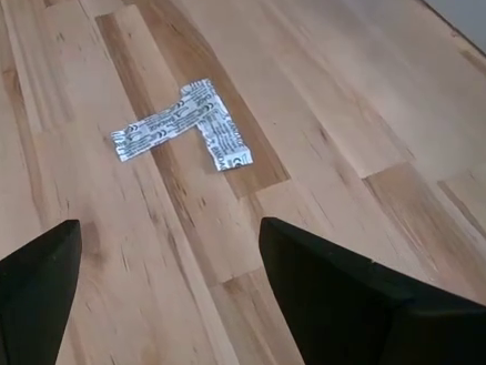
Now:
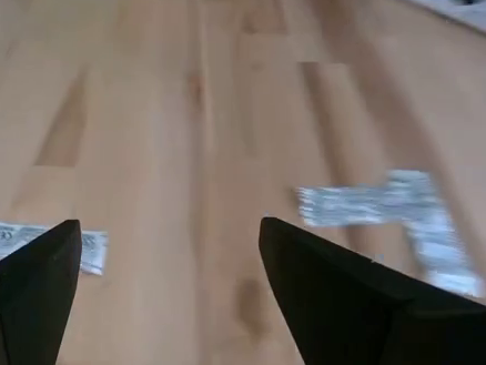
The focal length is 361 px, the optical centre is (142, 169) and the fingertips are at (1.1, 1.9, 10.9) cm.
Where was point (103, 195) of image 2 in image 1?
out of view
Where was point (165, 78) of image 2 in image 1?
out of view
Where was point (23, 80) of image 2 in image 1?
out of view
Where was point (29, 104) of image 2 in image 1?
out of view
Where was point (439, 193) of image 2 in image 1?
[218, 91]
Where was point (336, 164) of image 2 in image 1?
[141, 99]
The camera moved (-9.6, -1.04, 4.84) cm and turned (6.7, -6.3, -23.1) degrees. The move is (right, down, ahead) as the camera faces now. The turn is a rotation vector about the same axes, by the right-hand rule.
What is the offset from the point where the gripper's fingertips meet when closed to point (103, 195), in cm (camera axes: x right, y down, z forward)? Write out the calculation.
Same point in image 1: out of view, so can't triangulate
Estimated depth ≈ 25.0 cm
Right of the camera = (x - centre x) × depth / focal length = (103 - 142) × 25.0 / 361 = -2.7 cm
Down from the camera = (y - centre y) × depth / focal length = (195 - 169) × 25.0 / 361 = 1.8 cm
Offset = (right, down, depth) - fingertips = (-2.7, 1.8, 25.0) - (1.1, 1.9, 10.9) = (-3.8, -0.1, 14.1) cm
Between the fingers? no
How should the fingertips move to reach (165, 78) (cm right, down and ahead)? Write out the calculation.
Same point in image 1: out of view, so can't triangulate
Estimated depth ≈ 31.8 cm
Right of the camera = (x - centre x) × depth / focal length = (165 - 142) × 31.8 / 361 = 2.0 cm
Down from the camera = (y - centre y) × depth / focal length = (78 - 169) × 31.8 / 361 = -8.0 cm
Offset = (right, down, depth) - fingertips = (2.0, -8.0, 31.8) - (1.1, 1.9, 10.9) = (0.9, -9.9, 20.9) cm
Between the fingers? no
